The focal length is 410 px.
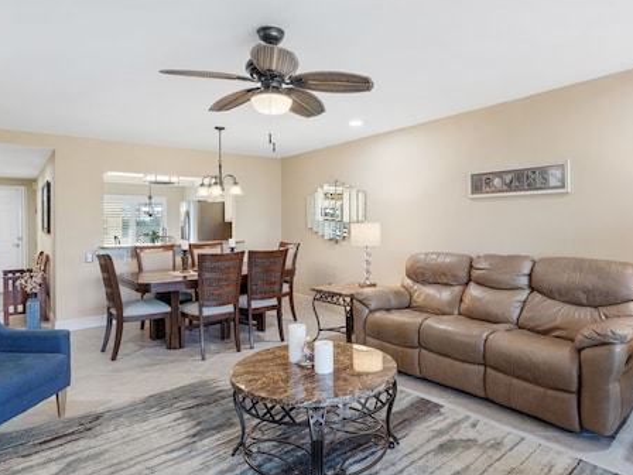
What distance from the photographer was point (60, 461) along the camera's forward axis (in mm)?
2384

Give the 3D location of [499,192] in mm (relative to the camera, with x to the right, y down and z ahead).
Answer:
(1750, -426, 3772)

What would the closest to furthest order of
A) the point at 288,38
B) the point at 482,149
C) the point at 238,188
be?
the point at 288,38 → the point at 482,149 → the point at 238,188

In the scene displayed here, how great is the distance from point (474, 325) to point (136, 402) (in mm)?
2544

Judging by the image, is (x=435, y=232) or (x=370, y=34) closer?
(x=370, y=34)

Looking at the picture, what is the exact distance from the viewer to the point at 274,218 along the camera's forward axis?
7029 millimetres

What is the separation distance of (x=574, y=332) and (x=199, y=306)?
3.21 meters

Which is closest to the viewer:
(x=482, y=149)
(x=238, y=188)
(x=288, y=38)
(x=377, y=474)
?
(x=377, y=474)

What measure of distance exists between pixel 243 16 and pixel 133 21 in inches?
24.5

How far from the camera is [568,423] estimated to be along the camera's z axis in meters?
2.36

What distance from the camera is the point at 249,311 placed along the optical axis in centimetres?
447

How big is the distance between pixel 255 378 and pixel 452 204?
2893mm

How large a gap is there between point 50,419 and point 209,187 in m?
2.96

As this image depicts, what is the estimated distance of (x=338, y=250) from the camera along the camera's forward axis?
19.2 feet

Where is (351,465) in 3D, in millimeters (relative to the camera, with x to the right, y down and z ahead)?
(190, 1187, 2180)

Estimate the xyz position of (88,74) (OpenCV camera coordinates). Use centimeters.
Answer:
(-166, -120, 312)

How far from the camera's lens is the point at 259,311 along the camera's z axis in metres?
4.69

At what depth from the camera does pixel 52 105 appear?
394 cm

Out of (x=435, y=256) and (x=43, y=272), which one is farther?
(x=43, y=272)

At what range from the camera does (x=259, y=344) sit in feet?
14.9

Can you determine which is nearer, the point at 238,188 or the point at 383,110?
the point at 383,110

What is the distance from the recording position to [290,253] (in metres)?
5.47

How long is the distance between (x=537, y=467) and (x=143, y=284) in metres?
3.58
